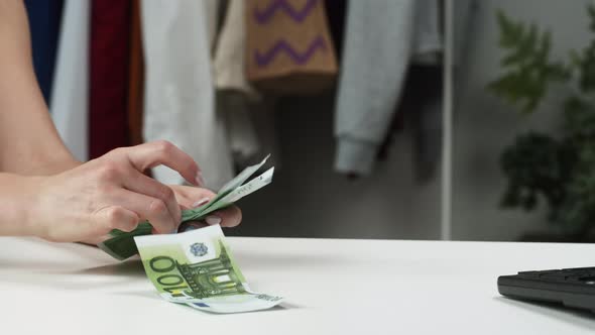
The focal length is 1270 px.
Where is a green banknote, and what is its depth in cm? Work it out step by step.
Location: (217, 203)
Opposite edges: (106, 251), (273, 171)
Size in the image = sqrt((273 - 106)**2 + (251 - 171)**2) = 185 px
Real size ~ 14.6 cm
Distance = focal length * real size / size in the image = 1270 * 14.6 / 185 = 100.2 cm
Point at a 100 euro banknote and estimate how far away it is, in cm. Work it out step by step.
Location: (200, 271)
Opposite edges: (134, 239), (270, 307)
Size in the image = sqrt((270 - 134)**2 + (307 - 239)**2) = 152 px
Real size ~ 11.0 cm
Distance = focal length * real size / size in the image = 1270 * 11.0 / 152 = 91.9 cm
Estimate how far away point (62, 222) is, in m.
0.997
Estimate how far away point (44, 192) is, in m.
1.013
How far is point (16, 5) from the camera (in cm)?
129.9
